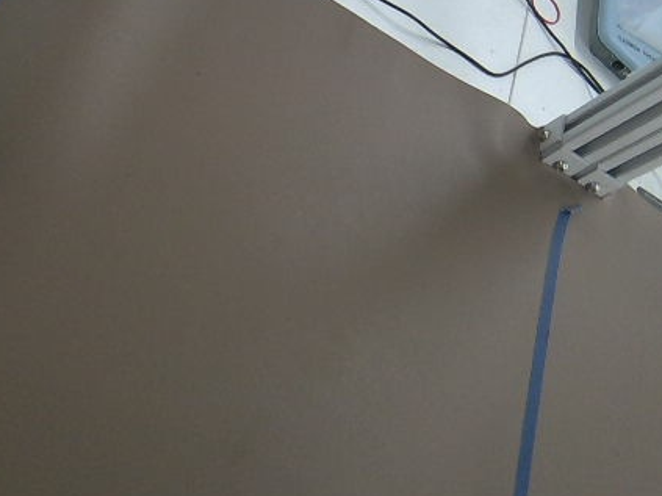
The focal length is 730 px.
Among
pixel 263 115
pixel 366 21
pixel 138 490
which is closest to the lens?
pixel 138 490

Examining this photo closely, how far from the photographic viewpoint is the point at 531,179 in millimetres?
522

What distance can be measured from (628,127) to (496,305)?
0.15 metres

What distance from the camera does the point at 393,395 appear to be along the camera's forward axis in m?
0.41

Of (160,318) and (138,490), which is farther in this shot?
(160,318)

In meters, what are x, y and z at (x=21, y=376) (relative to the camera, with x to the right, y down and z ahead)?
(-0.138, 0.057, 0.319)

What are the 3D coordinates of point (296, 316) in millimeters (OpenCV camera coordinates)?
(-19, 37, 396)

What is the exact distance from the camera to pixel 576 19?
2.611 ft

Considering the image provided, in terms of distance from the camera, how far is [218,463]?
1.152 feet

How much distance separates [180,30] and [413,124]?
164mm

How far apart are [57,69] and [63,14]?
1.37 inches

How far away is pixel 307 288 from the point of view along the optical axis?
0.41 meters

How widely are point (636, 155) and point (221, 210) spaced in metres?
0.30

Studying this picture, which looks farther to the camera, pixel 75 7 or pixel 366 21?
pixel 366 21

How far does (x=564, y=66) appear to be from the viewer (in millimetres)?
711

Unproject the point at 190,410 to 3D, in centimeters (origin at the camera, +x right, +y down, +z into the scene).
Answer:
(-6.8, 7.9, 35.2)

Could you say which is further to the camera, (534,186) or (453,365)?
(534,186)

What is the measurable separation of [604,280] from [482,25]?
0.31m

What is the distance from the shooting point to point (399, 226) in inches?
17.78

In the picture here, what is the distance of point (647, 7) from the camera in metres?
0.83

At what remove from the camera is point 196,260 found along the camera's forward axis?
0.38 meters

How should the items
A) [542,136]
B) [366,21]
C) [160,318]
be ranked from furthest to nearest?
[542,136] → [366,21] → [160,318]

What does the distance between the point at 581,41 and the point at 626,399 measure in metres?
0.43
